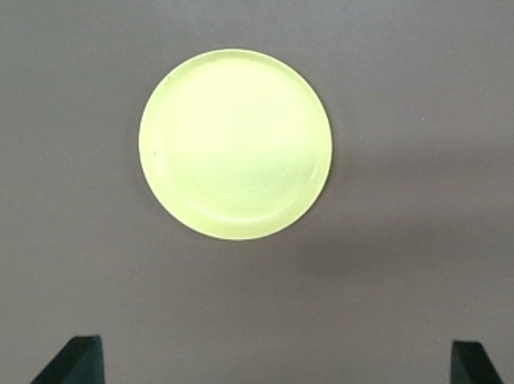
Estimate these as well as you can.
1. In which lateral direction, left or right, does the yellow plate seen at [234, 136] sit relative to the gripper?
left
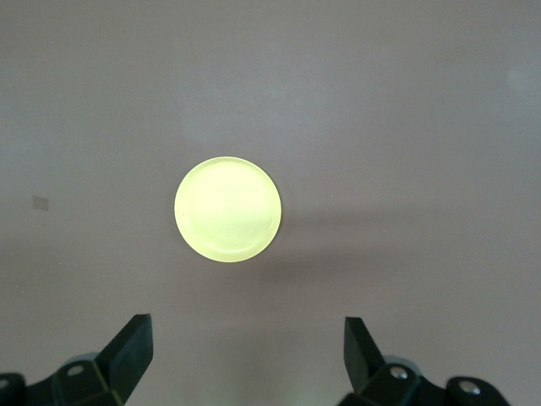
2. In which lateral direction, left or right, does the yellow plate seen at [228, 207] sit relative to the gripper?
left
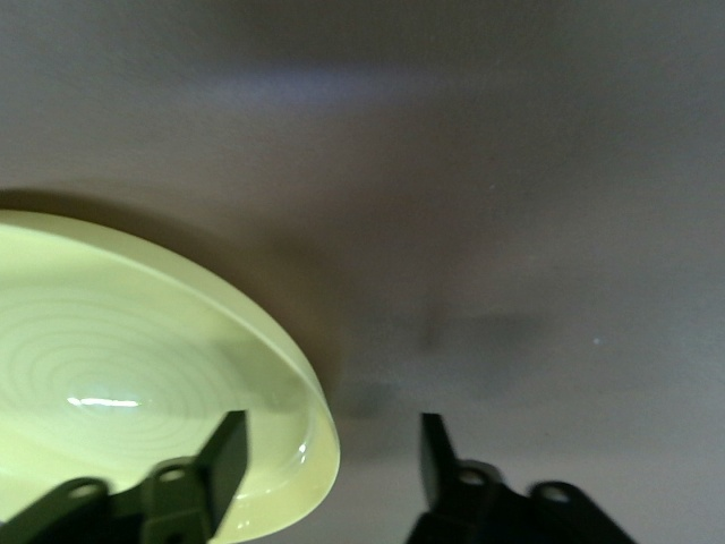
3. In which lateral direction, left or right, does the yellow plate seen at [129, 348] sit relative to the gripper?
left
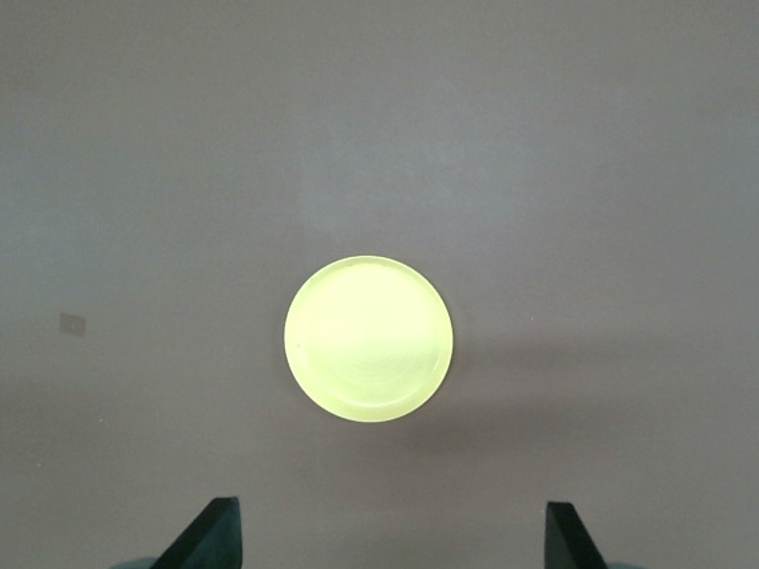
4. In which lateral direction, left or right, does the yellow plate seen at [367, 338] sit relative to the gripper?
left
